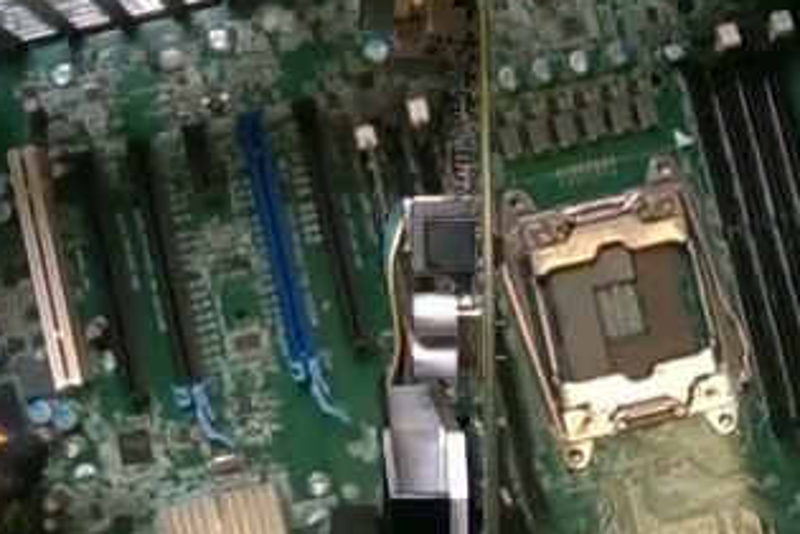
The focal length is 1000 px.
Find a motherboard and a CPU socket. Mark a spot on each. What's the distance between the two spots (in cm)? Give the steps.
Motherboard: at (168, 191), depth ≈ 36.7 cm
CPU socket: at (620, 306), depth ≈ 36.3 cm
Offset in the image plane ≈ 17.0 cm
Depth offset = 36.7 - 36.3 = 0.4 cm
Straight-line distance = √(offset in the image plane² + depth offset²) = √(17.0² + 0.4²) = 17.0 cm
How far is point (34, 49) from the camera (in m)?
0.372
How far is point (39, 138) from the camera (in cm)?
36.8
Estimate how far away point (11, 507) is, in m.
0.303
